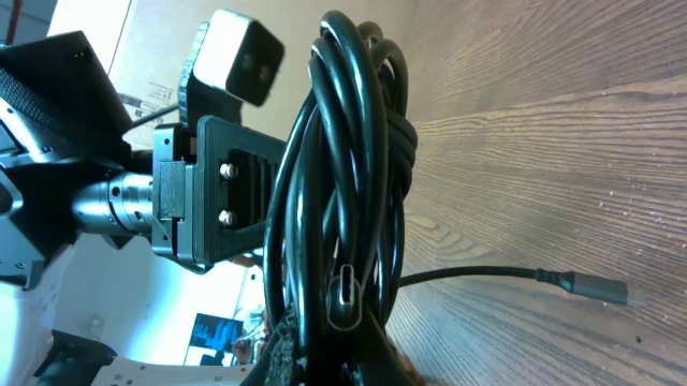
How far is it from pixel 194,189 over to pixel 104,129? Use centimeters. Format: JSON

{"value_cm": 8.7}

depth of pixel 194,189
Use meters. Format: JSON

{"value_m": 0.154}

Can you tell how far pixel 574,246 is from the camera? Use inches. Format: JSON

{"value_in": 10.8}

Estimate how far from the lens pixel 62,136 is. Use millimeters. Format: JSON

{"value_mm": 183}

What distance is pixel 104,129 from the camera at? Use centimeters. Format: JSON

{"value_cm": 19.5}

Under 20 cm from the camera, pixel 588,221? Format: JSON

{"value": false}

